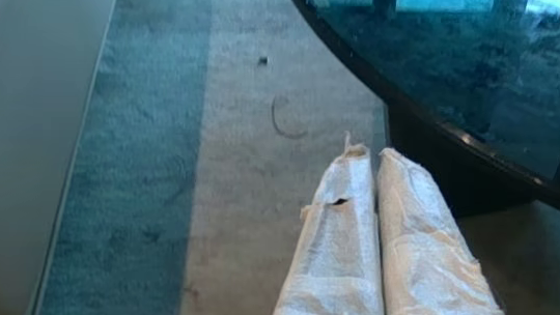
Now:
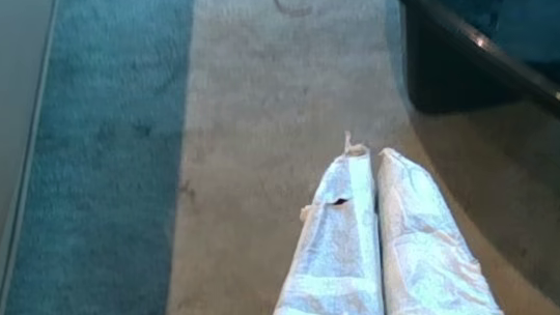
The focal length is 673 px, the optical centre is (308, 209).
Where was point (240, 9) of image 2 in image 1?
[243, 133]
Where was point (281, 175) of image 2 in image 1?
[279, 277]
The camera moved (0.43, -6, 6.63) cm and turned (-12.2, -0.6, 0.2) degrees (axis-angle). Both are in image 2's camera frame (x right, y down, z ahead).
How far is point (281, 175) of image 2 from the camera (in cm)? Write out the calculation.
Match in image 1: (279, 277)
Lens distortion: small
Corrected for the turn = (279, 277) rotated by (12.2, 0.6, -0.2) degrees = (286, 133)
Shift in y = 133 - 175 = -42 px
Pixels from centre = 133 - 209 = -76 px
Depth = (focal length * move down - pixels from centre * move ahead) / shift = (673 * (-6) - (-76) * 6.63) / (-42) = (-4038 - (-503.88)) / (-42) = -3534.12 / (-42) = 84.1 cm
